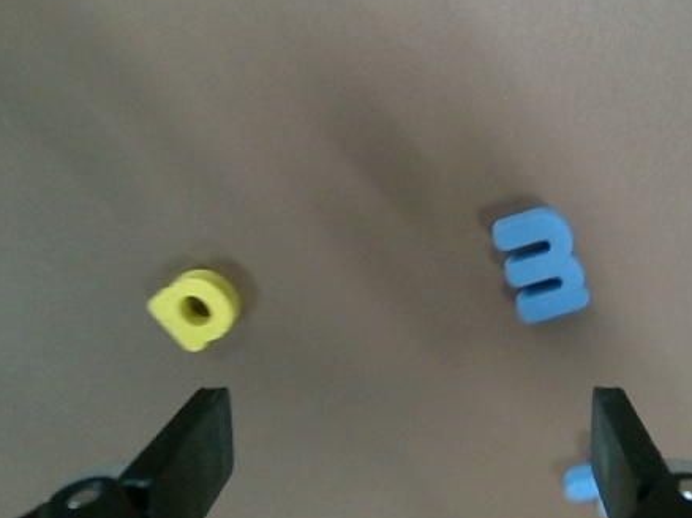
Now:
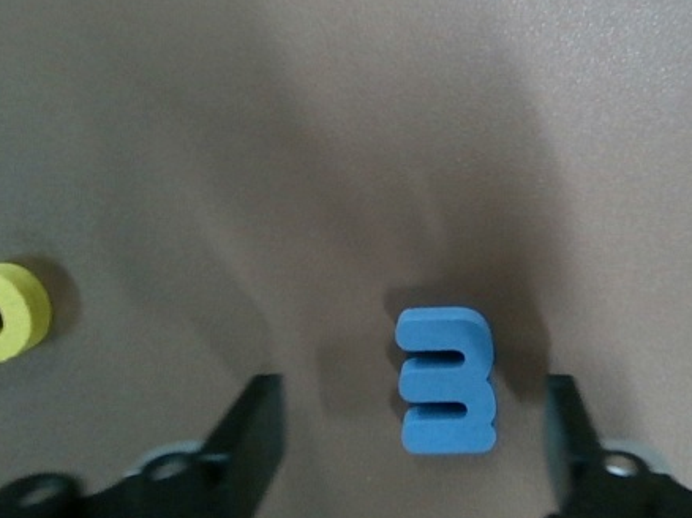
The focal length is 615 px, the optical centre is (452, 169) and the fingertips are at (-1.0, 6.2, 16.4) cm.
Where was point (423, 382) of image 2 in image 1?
[524, 271]
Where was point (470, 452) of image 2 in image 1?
[572, 310]
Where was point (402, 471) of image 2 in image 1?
[524, 338]
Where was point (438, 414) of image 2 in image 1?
[541, 290]
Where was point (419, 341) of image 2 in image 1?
[513, 242]
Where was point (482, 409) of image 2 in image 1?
[574, 277]
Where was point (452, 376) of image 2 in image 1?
[545, 260]
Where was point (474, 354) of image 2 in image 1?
[557, 239]
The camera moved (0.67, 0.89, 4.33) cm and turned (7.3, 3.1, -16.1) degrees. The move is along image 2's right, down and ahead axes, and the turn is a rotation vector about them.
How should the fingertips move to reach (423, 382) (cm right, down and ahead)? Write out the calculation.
Same point in image 1: (524, 271)
Lens distortion: small
Corrected for the turn = (524, 271) rotated by (-7.3, -3.1, 16.1) degrees = (450, 364)
Disparity in x = 450 − 423 = 27 px
Pixels from centre = 450 − 452 = -2 px
Depth = (focal length × move right − pixels from centre × move ahead) ÷ disparity = (615 × 0.67 − (-2) × 4.33) ÷ 27 = (412.05 − (-8.66)) ÷ 27 = 420.71 ÷ 27 = 15.6 cm
Right of the camera = (x − centre x) × depth ÷ focal length = (423 − 452) × 15.6 ÷ 615 = -0.7 cm
Down from the camera = (y − centre y) × depth ÷ focal length = (382 − 169) × 15.6 ÷ 615 = 5.4 cm
From the fingertips = (right, down, depth) − fingertips = (-0.7, 5.4, 15.6) − (-1.0, 6.2, 16.4) = (0.3, -0.8, -0.8) cm
Between the fingers? yes
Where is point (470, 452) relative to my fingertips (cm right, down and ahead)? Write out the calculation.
Same point in image 1: (572, 310)
Lens distortion: small
Corrected for the turn = (572, 310) rotated by (-7.3, -3.1, 16.1) degrees = (486, 418)
Disparity in y = 418 − 452 = -34 px
Pixels from centre = 418 − 169 = 249 px
Depth = (focal length × move down − pixels from centre × move ahead) ÷ disparity = (615 × 0.89 − 249 × 4.33) ÷ (-34) = (547.35 − 1078.17) ÷ (-34) = -530.82 ÷ (-34) = 15.6 cm
Right of the camera = (x − centre x) × depth ÷ focal length = (470 − 452) × 15.6 ÷ 615 = 0.5 cm
Down from the camera = (y − centre y) × depth ÷ focal length = (452 − 169) × 15.6 ÷ 615 = 7.2 cm
From the fingertips = (right, down, depth) − fingertips = (0.5, 7.2, 15.6) − (-1.0, 6.2, 16.4) = (1.5, 1.0, -0.8) cm
Between the fingers? maybe
